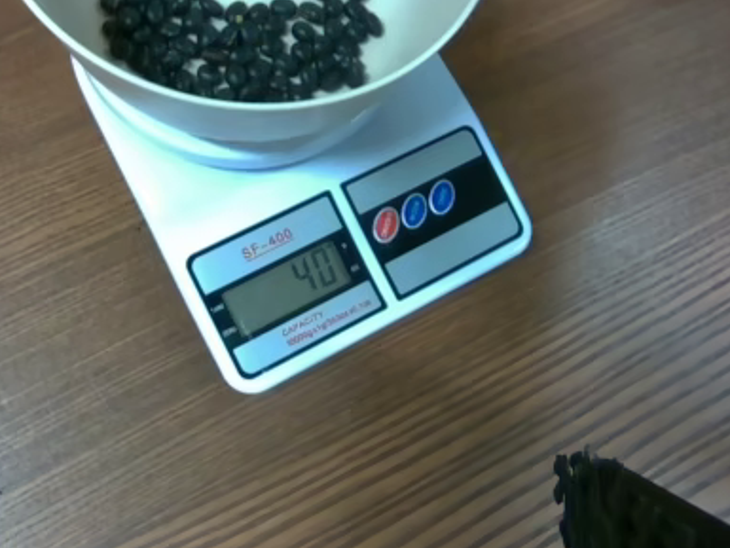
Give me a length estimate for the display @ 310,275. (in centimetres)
about 5.1 centimetres
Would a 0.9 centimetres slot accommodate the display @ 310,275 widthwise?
nope
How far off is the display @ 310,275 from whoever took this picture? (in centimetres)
about 25.5 centimetres
